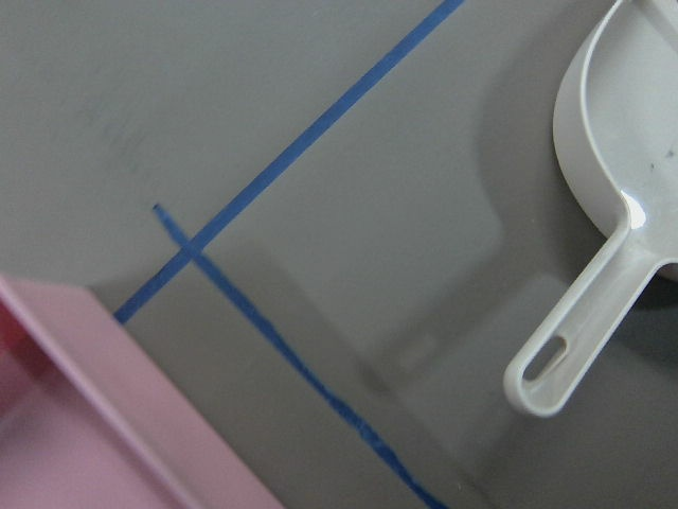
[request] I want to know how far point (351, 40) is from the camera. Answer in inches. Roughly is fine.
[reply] It's about 13 in away.
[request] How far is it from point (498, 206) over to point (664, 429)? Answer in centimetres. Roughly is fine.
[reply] About 19 cm, straight-line.
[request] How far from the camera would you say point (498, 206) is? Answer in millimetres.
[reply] I'd say 338 mm.
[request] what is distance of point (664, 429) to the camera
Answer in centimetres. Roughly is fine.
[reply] Roughly 34 cm.
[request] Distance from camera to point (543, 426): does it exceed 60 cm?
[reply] No
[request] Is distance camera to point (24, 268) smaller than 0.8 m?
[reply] Yes
